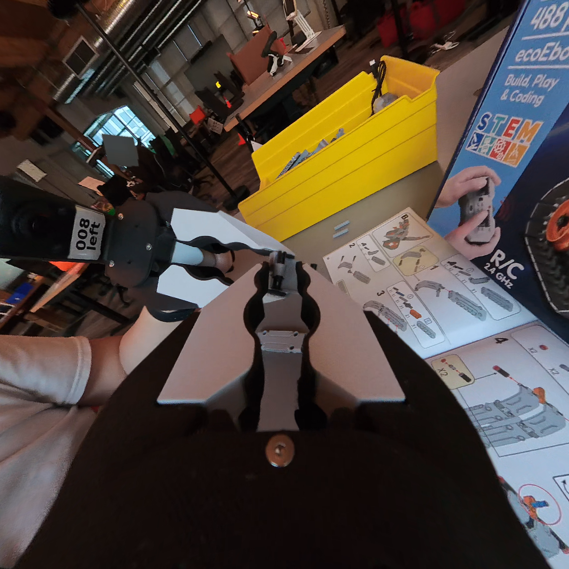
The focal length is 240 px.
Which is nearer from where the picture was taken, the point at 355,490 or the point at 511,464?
the point at 355,490

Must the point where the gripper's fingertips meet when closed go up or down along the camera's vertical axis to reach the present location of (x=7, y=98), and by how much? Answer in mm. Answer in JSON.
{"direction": "up", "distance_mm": 3593}

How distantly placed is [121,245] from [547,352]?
31.2cm

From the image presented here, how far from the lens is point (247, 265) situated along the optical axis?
445 millimetres

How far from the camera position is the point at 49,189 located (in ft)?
16.09

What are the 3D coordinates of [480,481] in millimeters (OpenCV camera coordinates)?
(40, 40, 49)

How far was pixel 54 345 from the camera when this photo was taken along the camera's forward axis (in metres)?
0.34

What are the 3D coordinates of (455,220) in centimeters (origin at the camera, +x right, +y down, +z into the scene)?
(14.2, -5.3, 19.8)

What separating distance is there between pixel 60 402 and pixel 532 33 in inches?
22.07

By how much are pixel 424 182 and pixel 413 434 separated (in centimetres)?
34.5

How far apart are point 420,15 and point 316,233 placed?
3735 millimetres

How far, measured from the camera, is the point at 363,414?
6.2 centimetres

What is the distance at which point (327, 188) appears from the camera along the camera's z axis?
1.143 feet

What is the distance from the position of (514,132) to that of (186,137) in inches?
108.25

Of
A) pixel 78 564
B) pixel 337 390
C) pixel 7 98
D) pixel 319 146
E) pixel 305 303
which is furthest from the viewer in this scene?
pixel 7 98

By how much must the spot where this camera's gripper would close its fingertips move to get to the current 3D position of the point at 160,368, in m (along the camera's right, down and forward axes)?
(-0.036, 0.039, -0.081)

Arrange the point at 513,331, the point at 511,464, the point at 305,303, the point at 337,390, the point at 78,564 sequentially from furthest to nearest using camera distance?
the point at 513,331 → the point at 511,464 → the point at 305,303 → the point at 337,390 → the point at 78,564

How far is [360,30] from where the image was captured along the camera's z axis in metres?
4.46

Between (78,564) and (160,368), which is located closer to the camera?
(78,564)

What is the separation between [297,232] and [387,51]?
4303mm

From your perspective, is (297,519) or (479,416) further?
(479,416)

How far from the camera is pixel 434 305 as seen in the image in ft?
0.65

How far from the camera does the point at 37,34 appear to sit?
440.0cm

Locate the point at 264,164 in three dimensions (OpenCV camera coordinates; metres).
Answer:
(-0.043, -0.257, 0.514)

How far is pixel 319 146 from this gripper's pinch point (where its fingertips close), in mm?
413

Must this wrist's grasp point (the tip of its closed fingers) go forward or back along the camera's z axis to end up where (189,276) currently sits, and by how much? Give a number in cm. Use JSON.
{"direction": "forward", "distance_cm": 2.5}

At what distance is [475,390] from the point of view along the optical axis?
0.518ft
